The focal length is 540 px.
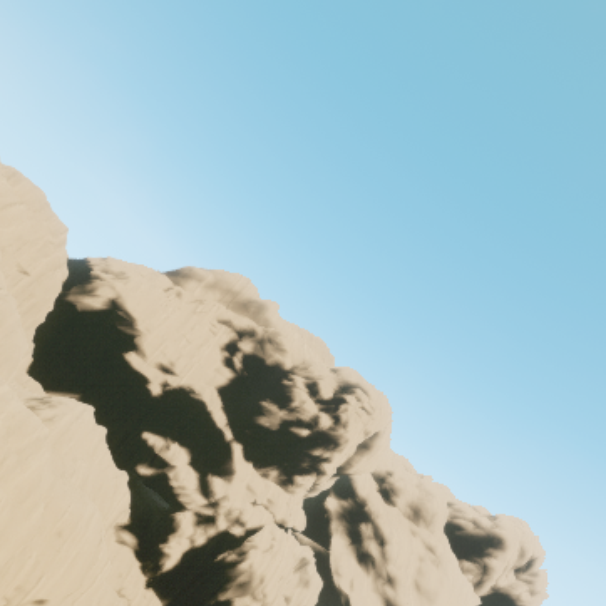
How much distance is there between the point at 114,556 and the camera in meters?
44.4

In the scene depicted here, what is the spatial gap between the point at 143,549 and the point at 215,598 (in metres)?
8.37

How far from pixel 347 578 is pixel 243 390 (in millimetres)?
27262

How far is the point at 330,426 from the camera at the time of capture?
5941cm

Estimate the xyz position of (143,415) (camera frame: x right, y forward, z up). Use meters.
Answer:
(-16.18, 54.94, -12.03)

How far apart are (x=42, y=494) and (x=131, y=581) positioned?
17.2 metres

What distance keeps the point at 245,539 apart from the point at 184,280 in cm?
3418

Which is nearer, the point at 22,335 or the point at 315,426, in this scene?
the point at 22,335

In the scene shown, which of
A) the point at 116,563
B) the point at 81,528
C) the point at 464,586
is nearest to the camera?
the point at 81,528

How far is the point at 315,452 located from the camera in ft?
191

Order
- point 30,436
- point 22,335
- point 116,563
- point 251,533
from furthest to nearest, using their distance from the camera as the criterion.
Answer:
point 251,533 → point 116,563 → point 22,335 → point 30,436

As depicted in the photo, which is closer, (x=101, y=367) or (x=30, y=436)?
(x=30, y=436)

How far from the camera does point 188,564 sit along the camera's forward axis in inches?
1864

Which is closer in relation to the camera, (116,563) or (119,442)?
(116,563)

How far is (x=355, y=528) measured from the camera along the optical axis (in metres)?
73.3

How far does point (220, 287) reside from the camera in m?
72.3

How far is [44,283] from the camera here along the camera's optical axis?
5210cm

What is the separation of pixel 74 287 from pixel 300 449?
28860mm

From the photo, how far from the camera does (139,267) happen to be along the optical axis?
6817 cm

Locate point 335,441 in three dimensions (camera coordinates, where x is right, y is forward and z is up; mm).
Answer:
(3812, 58694, -15970)

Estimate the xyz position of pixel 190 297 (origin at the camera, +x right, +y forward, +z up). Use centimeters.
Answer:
(-1357, 6752, 3)

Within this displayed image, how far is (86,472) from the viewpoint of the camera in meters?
40.9

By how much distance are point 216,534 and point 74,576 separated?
20243 mm
